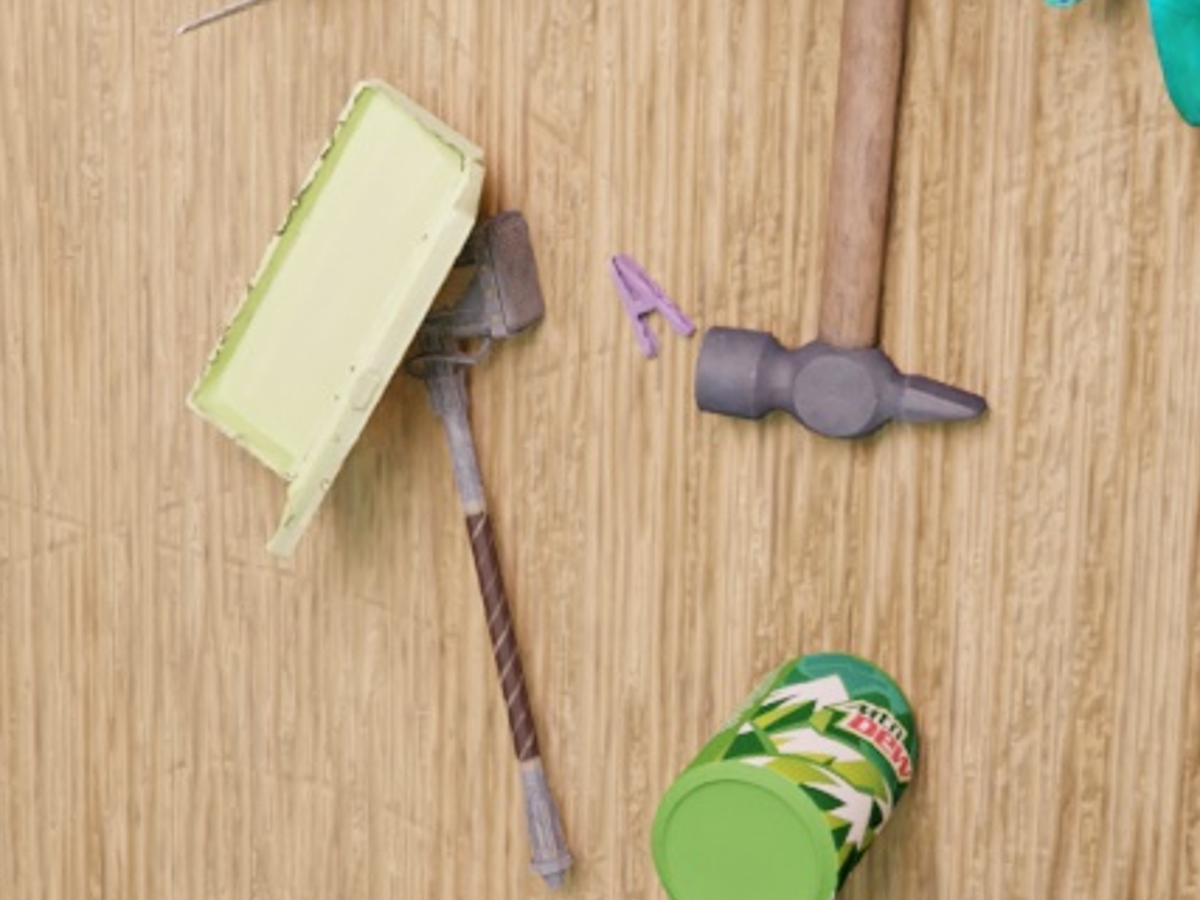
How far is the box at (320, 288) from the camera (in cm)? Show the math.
Endpoints: (479, 150), (269, 544)
Actual size: about 20.1 cm
Apparent size = sqrt((479 - 269)^2 + (544 - 150)^2) = 446 px
Focal length: about 2580 px
Distance = focal length * actual size / apparent size = 2580 * 20.1 / 446 = 116.3 cm
